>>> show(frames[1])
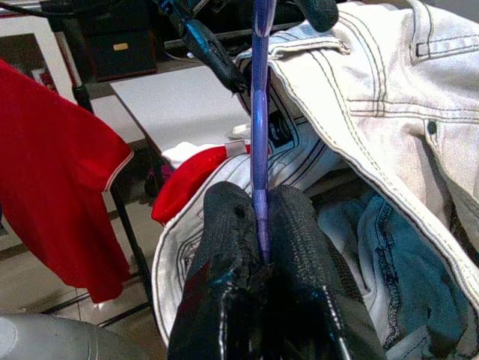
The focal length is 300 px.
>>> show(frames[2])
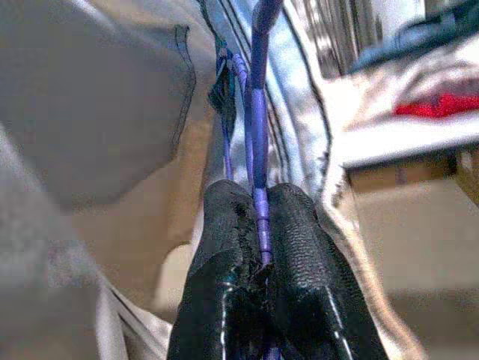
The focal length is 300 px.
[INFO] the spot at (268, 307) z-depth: 6.3 cm
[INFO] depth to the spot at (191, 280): 6.5 cm
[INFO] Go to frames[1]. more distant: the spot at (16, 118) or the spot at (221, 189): The spot at (16, 118)
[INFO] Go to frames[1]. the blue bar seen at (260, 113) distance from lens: 9.1 cm
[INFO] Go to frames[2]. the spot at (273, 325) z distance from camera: 6.2 cm
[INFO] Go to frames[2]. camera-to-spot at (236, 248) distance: 6.4 cm
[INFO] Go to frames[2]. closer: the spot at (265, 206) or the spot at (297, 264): The spot at (297, 264)
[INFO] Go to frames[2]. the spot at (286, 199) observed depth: 8.2 cm
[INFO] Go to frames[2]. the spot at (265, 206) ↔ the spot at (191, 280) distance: 2.9 cm
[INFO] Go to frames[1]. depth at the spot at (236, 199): 8.4 cm
